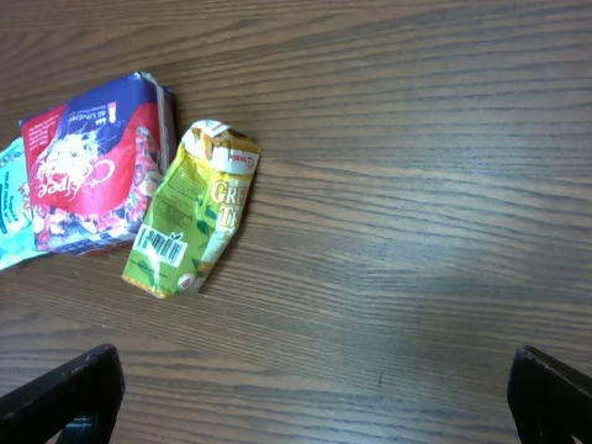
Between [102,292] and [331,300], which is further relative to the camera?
[102,292]

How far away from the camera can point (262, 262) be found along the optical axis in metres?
0.321

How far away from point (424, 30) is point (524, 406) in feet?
0.903

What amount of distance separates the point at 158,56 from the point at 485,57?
0.279 meters

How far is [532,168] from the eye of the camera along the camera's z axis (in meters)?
0.257

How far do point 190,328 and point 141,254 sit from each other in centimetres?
8.5

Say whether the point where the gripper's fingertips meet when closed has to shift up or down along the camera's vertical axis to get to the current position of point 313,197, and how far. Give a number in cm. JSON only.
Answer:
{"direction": "up", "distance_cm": 5.3}

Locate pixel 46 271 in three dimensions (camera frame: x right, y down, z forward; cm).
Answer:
(-24.4, 4.9, 40.0)

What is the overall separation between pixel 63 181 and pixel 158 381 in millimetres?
182

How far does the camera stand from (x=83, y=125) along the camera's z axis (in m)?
0.312

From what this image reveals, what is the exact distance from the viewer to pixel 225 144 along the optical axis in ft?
0.944

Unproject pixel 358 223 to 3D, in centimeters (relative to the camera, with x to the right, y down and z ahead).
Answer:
(4.7, 0.1, 29.6)

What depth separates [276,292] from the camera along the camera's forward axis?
12.42 inches

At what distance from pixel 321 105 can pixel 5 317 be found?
38.1 cm

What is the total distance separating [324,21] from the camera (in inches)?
12.43

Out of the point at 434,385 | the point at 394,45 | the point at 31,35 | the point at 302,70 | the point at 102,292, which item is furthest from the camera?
the point at 31,35

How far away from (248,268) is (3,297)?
280 millimetres

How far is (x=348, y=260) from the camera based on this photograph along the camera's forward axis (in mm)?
297

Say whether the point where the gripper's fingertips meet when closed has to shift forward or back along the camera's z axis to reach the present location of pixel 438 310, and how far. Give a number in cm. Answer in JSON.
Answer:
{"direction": "forward", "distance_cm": 17.8}

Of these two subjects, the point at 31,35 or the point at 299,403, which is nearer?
the point at 299,403

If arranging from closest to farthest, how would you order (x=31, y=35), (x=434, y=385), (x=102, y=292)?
(x=434, y=385), (x=102, y=292), (x=31, y=35)

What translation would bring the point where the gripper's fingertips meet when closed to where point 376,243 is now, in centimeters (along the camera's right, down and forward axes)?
(5.5, -1.9, 19.5)

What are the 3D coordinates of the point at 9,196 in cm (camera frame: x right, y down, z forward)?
(-26.4, -2.3, 37.7)

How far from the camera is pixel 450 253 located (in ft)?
0.892

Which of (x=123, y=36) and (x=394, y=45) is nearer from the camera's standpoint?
(x=394, y=45)

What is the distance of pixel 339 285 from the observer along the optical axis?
0.298 m

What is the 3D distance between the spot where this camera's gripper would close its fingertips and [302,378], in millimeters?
225
